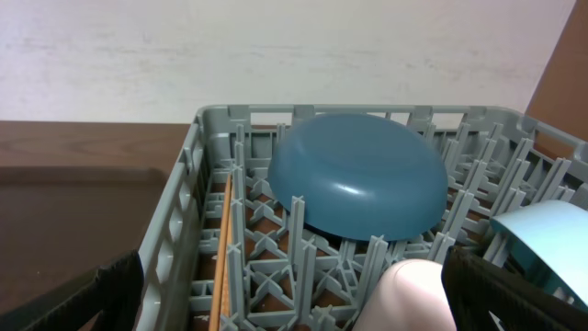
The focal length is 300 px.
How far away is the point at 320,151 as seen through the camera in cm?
30.4

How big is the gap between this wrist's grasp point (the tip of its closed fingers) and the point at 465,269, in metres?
0.052

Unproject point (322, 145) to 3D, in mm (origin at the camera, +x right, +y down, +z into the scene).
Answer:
(32, -19, 313)

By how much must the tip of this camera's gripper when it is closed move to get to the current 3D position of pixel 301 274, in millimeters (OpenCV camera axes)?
(8, 48, 129)

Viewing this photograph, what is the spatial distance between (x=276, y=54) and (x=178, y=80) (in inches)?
7.59

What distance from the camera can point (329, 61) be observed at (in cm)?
56.9

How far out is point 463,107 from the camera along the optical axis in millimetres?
479

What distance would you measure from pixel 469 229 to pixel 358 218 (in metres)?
0.179

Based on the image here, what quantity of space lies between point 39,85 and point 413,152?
664 millimetres

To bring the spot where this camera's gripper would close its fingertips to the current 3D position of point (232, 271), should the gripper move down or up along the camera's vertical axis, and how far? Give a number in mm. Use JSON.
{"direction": "down", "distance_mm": 43}

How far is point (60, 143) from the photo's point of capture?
50.9cm

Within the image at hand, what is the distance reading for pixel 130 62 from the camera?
54.7 cm

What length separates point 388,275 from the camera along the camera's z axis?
6.81 inches

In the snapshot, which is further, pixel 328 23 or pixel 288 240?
pixel 328 23

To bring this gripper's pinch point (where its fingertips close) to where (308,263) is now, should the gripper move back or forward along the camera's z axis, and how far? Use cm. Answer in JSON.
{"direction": "forward", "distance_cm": 12.7}

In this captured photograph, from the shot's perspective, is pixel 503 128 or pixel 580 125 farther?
pixel 580 125

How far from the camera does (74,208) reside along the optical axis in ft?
1.198

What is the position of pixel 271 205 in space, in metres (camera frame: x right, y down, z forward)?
(-0.024, 0.050, 0.365)

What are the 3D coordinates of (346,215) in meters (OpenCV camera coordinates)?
(0.049, 0.045, 0.264)

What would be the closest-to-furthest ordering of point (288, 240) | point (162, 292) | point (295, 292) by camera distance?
point (162, 292) < point (295, 292) < point (288, 240)

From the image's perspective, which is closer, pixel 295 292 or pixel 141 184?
pixel 295 292

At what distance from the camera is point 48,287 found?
0.269 m

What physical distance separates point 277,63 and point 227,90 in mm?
112

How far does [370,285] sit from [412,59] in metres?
0.481

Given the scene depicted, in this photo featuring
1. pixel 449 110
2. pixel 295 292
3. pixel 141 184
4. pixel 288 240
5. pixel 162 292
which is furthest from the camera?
pixel 449 110

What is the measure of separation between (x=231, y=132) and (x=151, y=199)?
141 millimetres

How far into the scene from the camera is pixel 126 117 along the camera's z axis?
1.962ft
